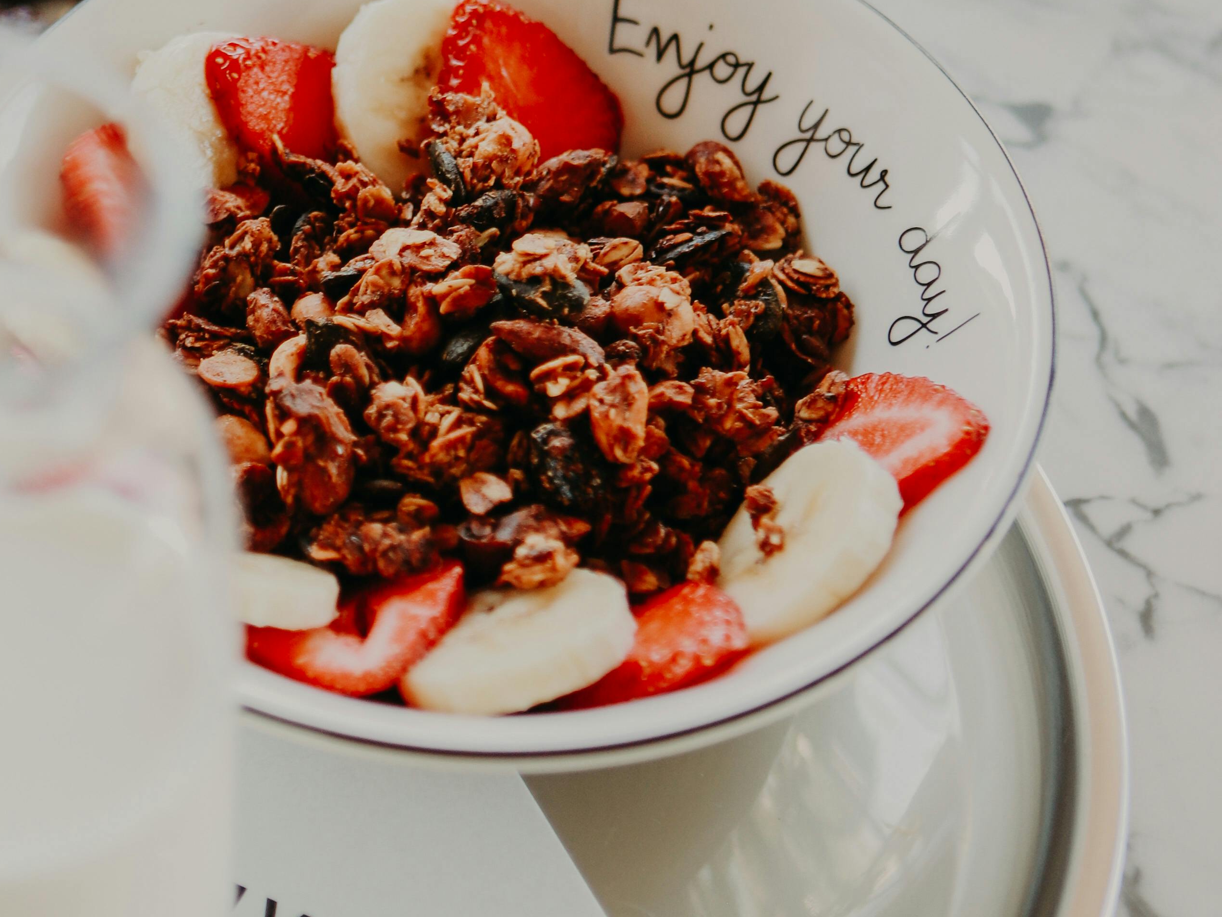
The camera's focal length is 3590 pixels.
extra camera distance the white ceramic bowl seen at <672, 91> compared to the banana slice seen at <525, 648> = 9.8 centimetres
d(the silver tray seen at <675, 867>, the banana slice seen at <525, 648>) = 4.9 centimetres
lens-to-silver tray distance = 56.2 centimetres
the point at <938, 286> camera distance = 59.0 centimetres
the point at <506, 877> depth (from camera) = 55.5 centimetres
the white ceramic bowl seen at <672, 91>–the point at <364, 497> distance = 11.2 centimetres
